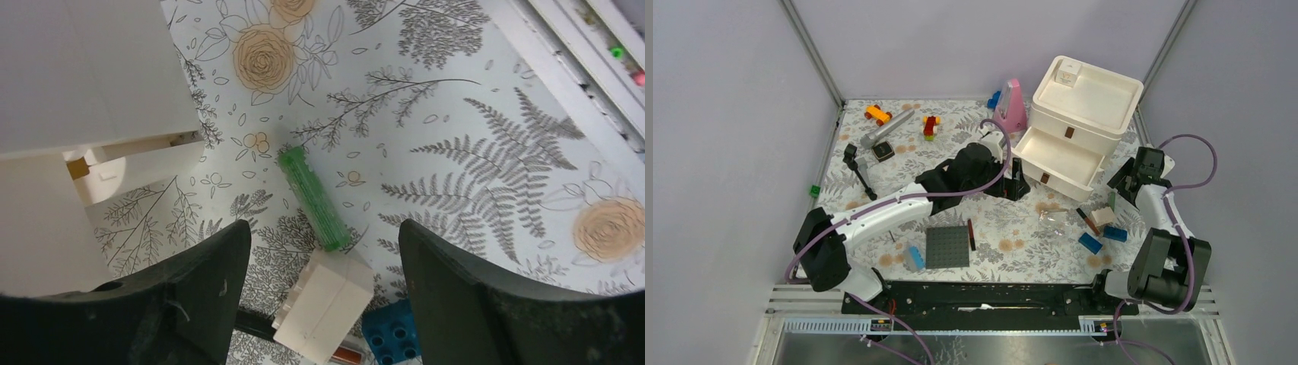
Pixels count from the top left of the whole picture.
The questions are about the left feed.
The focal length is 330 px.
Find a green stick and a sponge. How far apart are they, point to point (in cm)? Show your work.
Green stick: pixel (313, 198), depth ≈ 20.1 cm
Sponge: pixel (323, 305), depth ≈ 20.2 cm
Offset in the image plane ≈ 6.6 cm
Depth offset = 20.2 - 20.1 = 0.1 cm
Straight-line distance = √(offset in the image plane² + depth offset²) = √(6.6² + 0.1²) = 6.6 cm
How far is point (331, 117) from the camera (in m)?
0.21
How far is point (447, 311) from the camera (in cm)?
8.8
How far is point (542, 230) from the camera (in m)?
0.21
